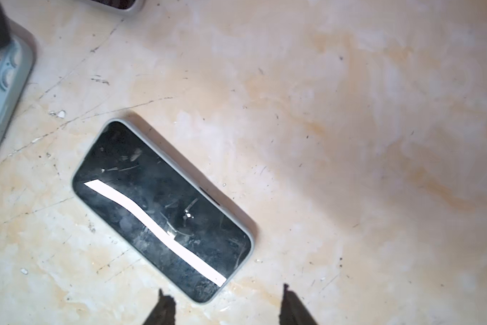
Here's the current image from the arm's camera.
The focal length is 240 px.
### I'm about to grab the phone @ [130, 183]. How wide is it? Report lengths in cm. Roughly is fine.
around 7 cm

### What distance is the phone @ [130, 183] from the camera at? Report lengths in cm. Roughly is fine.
around 19 cm

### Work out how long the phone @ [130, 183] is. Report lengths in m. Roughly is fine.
around 0.15 m

